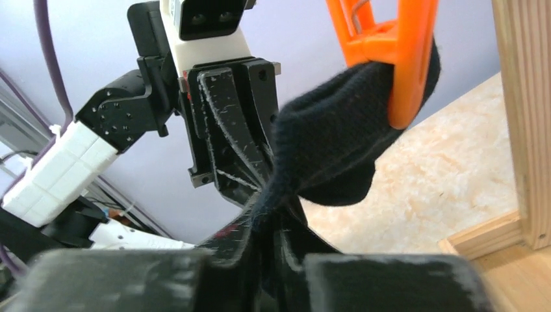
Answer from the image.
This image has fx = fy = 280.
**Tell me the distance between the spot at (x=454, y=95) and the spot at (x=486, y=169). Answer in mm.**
287

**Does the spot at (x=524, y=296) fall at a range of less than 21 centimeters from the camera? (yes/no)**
No.

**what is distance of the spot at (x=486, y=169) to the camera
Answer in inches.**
18.7

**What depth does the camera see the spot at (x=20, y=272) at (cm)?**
35.6

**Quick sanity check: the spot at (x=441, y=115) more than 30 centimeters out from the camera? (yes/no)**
Yes.

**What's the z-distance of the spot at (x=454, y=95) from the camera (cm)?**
68.7

